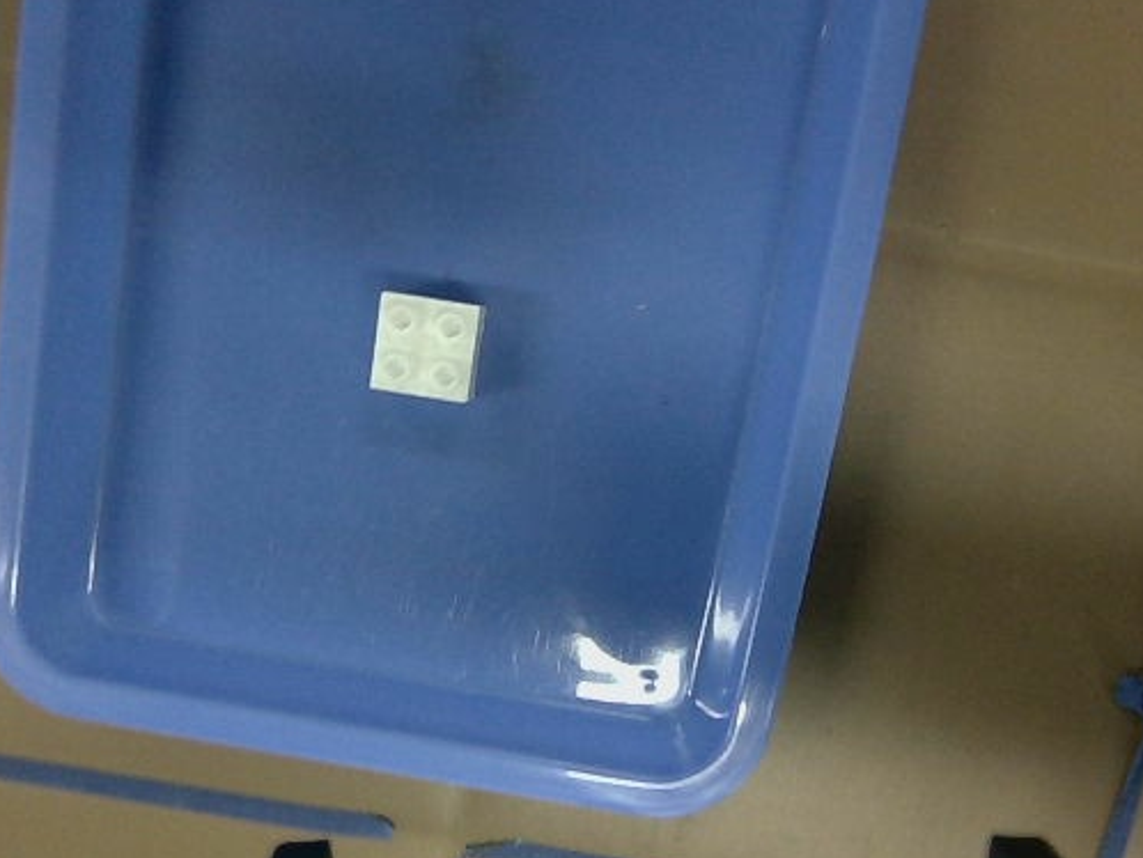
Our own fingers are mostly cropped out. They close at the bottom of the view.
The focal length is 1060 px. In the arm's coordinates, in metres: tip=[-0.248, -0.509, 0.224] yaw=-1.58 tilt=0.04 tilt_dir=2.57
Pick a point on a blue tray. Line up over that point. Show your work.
Blue tray: at (609, 131)
Where the gripper would land: (631, 534)
Gap right in the image ≈ -0.007 m
Gap up in the image ≈ 0.144 m
Image right, in the arm's axes = (cos(yaw), sin(yaw)) = (cos(-1.58), sin(-1.58)) = (-0.009, -1.000)
Image up, in the arm's axes = (-sin(yaw), cos(yaw)) = (1.000, -0.009)
Move = gap right · image right + gap up · image up = -0.007 · (-0.009, -1.000) + 0.144 · (1.000, -0.009) = (0.144, 0.006) m
Target = tip + move = (-0.248, -0.509) + (0.144, 0.006) = (-0.104, -0.503) m
Distance to move = √(0.144² + 0.006²) = 0.144 m
Already lined up (within 0.02 m)? 0.144 ≥ 0.02, so no
